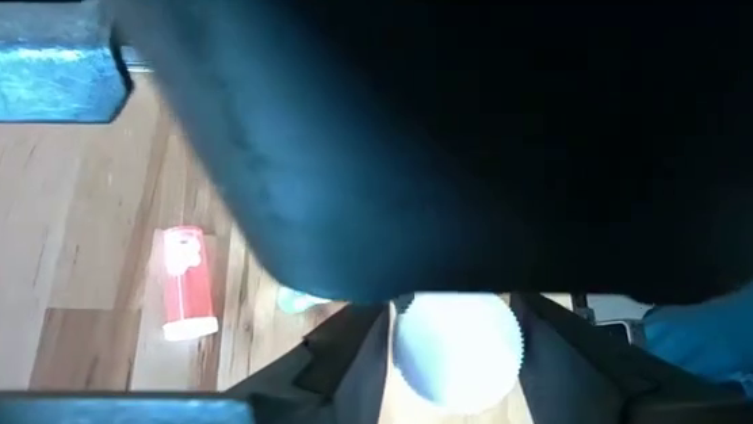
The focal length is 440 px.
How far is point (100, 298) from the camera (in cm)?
24.2
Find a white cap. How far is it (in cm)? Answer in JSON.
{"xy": [458, 336], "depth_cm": 8.8}
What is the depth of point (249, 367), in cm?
26.9
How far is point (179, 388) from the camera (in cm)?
24.7
